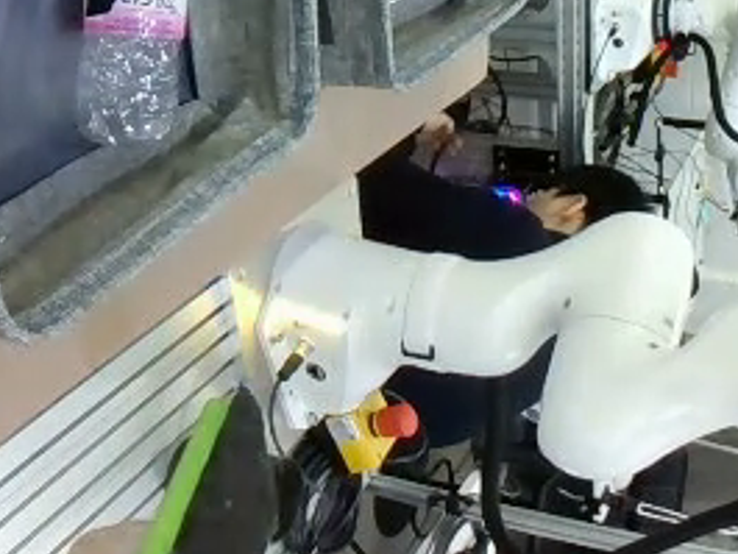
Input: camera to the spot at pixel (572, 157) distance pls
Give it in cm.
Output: Roughly 198.1 centimeters.
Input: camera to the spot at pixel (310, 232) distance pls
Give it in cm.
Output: Roughly 102.5 centimeters.
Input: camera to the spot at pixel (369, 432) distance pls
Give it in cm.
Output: Roughly 111.4 centimeters.
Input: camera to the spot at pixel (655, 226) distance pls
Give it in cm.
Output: Roughly 90.4 centimeters.
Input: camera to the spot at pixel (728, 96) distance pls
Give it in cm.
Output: Roughly 180.8 centimeters.
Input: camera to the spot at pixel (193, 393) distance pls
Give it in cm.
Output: Roughly 94.0 centimeters.
